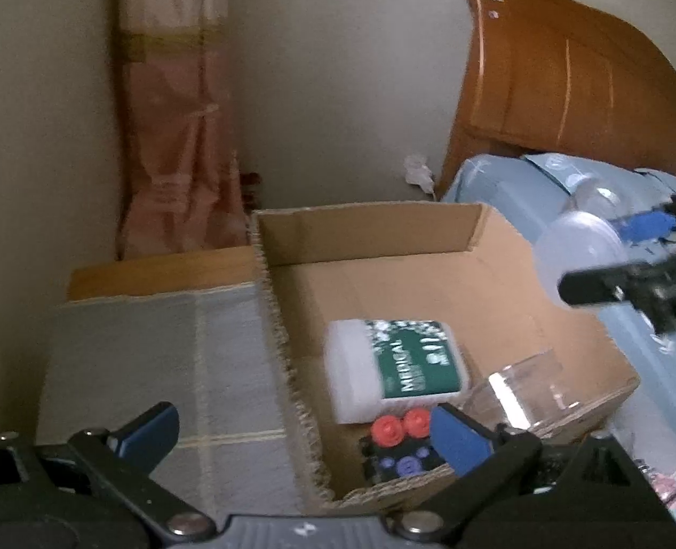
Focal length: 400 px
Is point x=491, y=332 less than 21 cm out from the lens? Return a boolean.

False

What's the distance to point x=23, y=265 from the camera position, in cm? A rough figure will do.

Approximately 31 cm

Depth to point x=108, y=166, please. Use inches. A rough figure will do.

Approximately 25 in

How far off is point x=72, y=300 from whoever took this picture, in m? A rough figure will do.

Approximately 0.31 m

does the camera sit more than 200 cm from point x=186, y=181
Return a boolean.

False

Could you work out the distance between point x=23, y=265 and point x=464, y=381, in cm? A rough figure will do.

Approximately 41 cm

